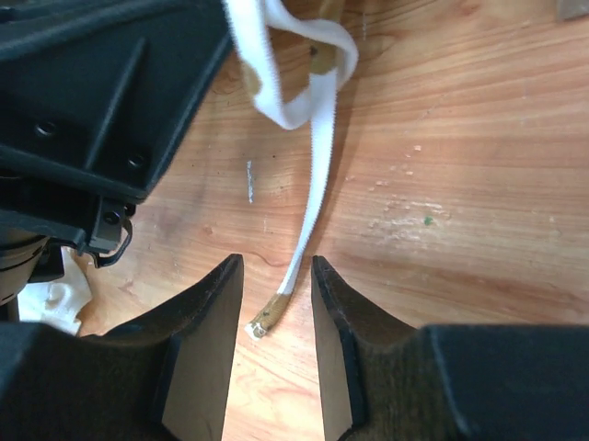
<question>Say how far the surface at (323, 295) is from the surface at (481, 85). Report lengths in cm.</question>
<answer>10.6 cm</answer>
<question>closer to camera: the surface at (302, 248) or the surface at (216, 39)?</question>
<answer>the surface at (216, 39)</answer>
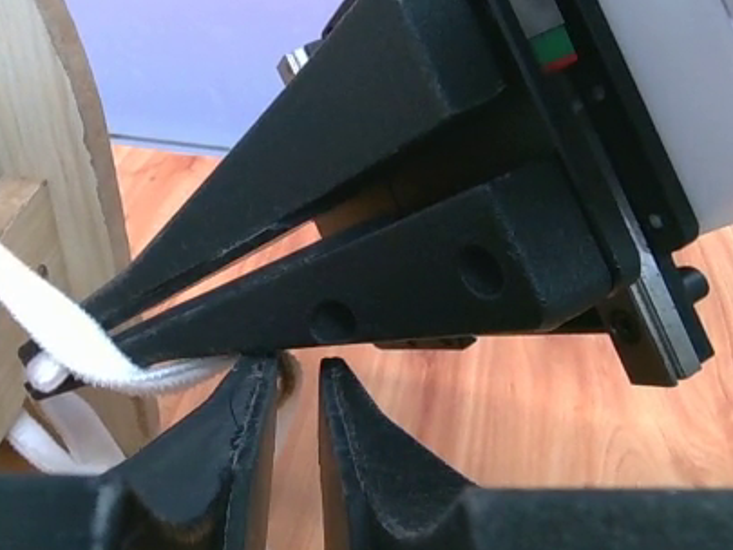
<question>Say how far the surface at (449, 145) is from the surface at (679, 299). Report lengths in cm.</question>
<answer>4.1 cm</answer>
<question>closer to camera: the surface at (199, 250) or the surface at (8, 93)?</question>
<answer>the surface at (199, 250)</answer>
